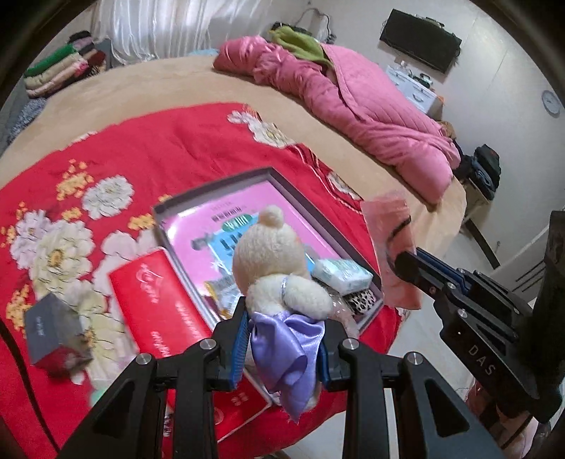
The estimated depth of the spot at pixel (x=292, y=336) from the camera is 78 millimetres.
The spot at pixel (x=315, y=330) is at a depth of 85 millimetres.
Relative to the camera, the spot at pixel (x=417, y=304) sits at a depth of 144 millimetres.
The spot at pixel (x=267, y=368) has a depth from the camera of 80 millimetres.
